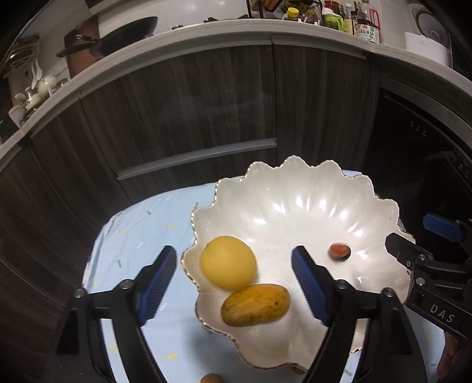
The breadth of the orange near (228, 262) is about 6.0 centimetres.
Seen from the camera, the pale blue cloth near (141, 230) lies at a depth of 29.1 centimetres.
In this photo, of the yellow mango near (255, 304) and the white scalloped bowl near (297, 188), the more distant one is the white scalloped bowl.
